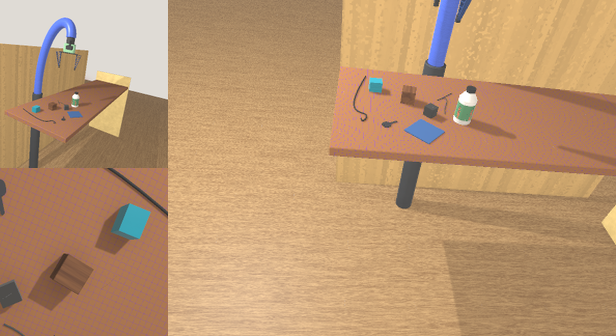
Say the depth of the block at x=71, y=273. 417 millimeters from the camera.
Quick one: depth of the cube at x=8, y=294? Maybe 405 millimeters.
Give me the range from the camera to pixel x=19, y=250. Roughly 441 millimeters.
What distance separates the cube at x=8, y=294 from the block at x=71, y=273? ~102 millimeters
Depth to pixel x=162, y=170, please. I'd say 500 millimeters.
